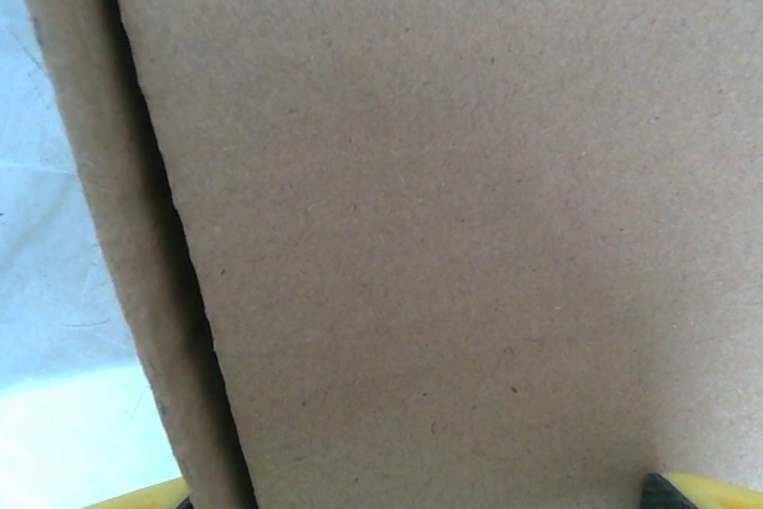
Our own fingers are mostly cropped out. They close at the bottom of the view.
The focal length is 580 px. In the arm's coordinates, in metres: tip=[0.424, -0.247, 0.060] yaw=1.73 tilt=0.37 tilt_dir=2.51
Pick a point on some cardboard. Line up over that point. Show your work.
Cardboard: pixel (543, 208)
Going straight down, the gripper lands at: (433, 505)
Gap right in the picture ≈ 0.012 m
Gap up in the picture ≈ 0.048 m
Picture right, in the arm's axes = (cos(yaw), sin(yaw)) = (cos(1.73), sin(1.73)) = (-0.159, 0.987)
Picture up, in the arm's axes = (-sin(yaw), cos(yaw)) = (-0.987, -0.159)
Move = gap right × picture right + gap up × picture up = 0.012 × (-0.159, 0.987) + 0.048 × (-0.987, -0.159) = (-0.049, 0.004) m
Target = tip + move = (0.424, -0.247) + (-0.049, 0.004) = (0.375, -0.243) m
Distance to move = √((-0.049)² + 0.004²) = 0.049 m
Lined up to begin with (within 0.02 m)? 0.049 ≥ 0.02, so no
